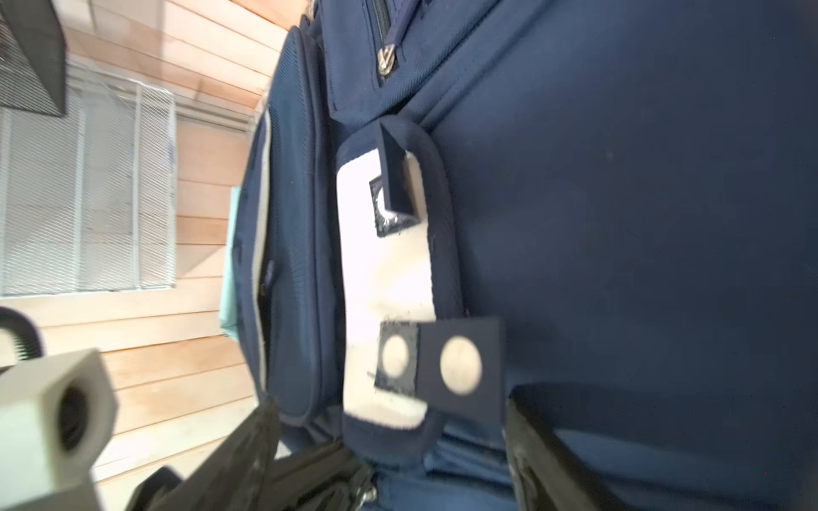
Cropping away the half of the image without the part of the navy-blue fabric backpack near column 606, row 133, which half would be kept, right or left?
=> Right.
Panning which way, left or right, would bring the navy-blue fabric backpack near column 606, row 133 through the centre of the view before it exits?
=> Right.
